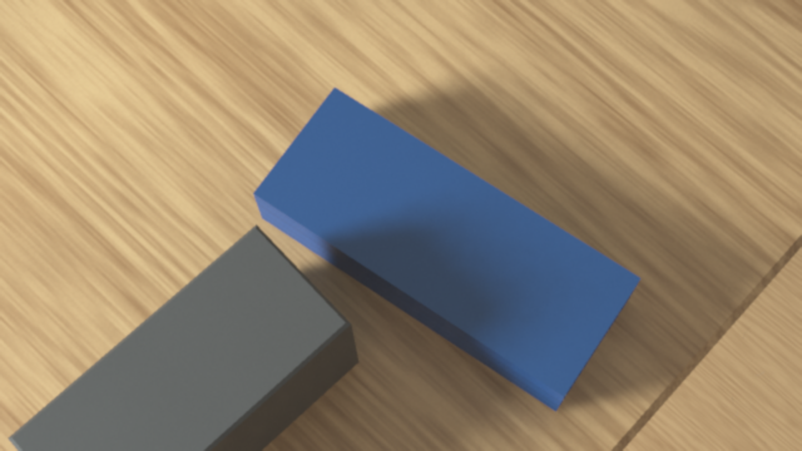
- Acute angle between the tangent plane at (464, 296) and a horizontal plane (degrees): 0°
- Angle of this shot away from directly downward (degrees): 19°
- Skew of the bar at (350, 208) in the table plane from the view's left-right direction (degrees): 34°
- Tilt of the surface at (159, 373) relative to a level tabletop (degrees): 0°
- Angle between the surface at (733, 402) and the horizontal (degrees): 0°
